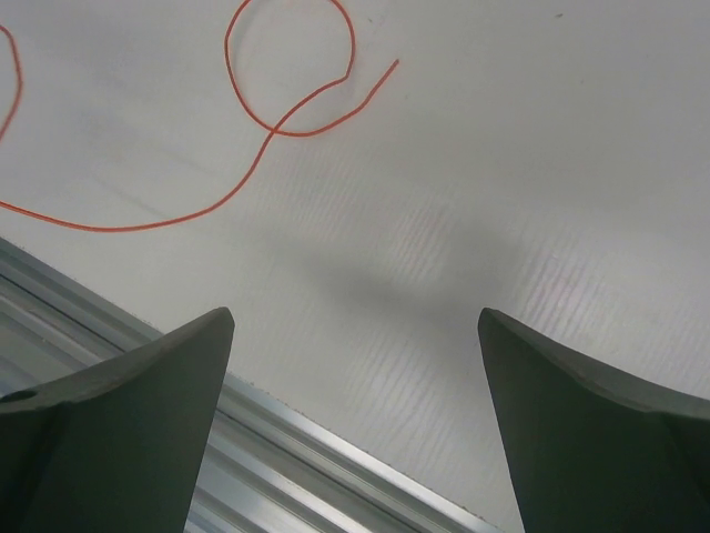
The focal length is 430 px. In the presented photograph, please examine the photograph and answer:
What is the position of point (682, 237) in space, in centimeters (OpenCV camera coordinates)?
(15.9, -1.7, 20.9)

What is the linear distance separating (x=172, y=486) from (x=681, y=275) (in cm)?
23.5

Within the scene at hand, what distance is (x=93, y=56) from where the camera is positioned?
284 millimetres

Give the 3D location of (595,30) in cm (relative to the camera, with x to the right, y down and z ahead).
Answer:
(12.0, -12.1, 21.5)

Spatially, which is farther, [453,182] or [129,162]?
[129,162]

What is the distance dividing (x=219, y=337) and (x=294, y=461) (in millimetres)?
158

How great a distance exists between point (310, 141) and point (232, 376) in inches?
5.95

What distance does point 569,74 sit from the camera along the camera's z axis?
218mm

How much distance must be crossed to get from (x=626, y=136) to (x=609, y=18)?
0.06 m

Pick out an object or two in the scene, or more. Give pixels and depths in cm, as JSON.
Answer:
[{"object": "table", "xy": [533, 167], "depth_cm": 22.4}]

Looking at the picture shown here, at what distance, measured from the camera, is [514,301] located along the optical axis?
0.23 metres

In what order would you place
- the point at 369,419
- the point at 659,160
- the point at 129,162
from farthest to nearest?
the point at 129,162
the point at 369,419
the point at 659,160

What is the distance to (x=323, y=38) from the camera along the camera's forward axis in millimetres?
248

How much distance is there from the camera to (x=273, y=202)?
10.17 inches

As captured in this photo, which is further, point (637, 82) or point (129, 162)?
point (129, 162)

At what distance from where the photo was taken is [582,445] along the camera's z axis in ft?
0.27

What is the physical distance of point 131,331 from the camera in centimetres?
28.7

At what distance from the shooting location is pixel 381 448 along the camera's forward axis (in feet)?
0.82
